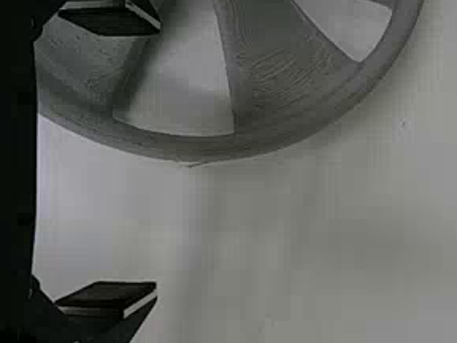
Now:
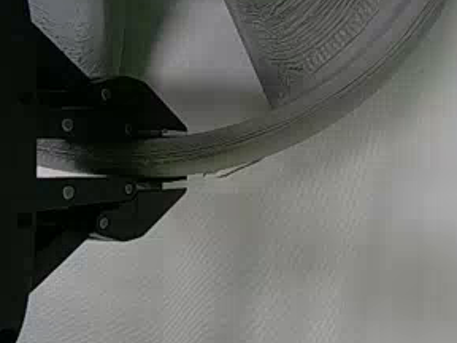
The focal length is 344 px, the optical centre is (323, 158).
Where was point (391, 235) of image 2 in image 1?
[319, 201]
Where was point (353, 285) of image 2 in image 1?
[290, 235]
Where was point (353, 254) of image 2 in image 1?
[291, 214]
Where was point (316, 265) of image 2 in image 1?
[264, 221]
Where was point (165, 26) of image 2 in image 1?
[152, 37]
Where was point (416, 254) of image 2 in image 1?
[337, 215]
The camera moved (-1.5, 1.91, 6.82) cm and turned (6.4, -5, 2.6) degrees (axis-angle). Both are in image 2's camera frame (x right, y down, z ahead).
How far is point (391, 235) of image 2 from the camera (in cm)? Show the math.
In image 1: (319, 201)
Lens distortion: small
With the camera's turn undone = (319, 201) rotated by (-6.4, 5, -2.6) degrees = (352, 240)
Disparity in x = 352 - 391 = -39 px
Pixels from centre = 352 - 323 = 29 px
Depth = (focal length * move right - pixels from centre * move ahead) / disparity = (344 * (-1.5) - 29 * 6.82) / (-39) = (-516 - 197.78) / (-39) = -713.78 / (-39) = 18.3 cm
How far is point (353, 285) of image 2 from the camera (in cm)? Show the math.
In image 1: (290, 235)
Lens distortion: small
With the camera's turn undone = (290, 235) rotated by (-6.4, 5, -2.6) degrees = (324, 277)
Disparity in x = 324 - 353 = -29 px
Pixels from centre = 324 - 323 = 1 px
Depth = (focal length * move right - pixels from centre * move ahead) / disparity = (344 * (-1.5) - 1 * 6.82) / (-29) = (-516 - 6.82) / (-29) = -522.82 / (-29) = 18.0 cm
